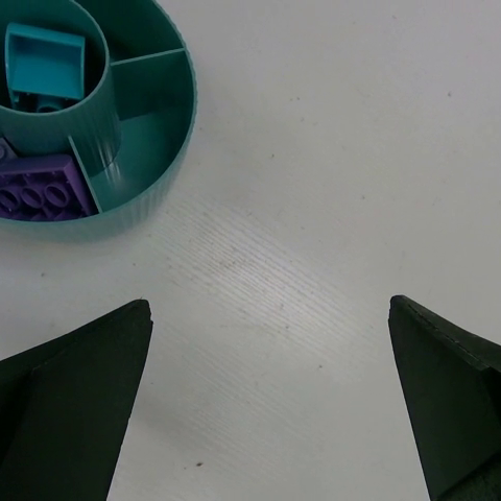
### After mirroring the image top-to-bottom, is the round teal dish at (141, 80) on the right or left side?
Left.

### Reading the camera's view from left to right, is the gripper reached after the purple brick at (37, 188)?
Yes.

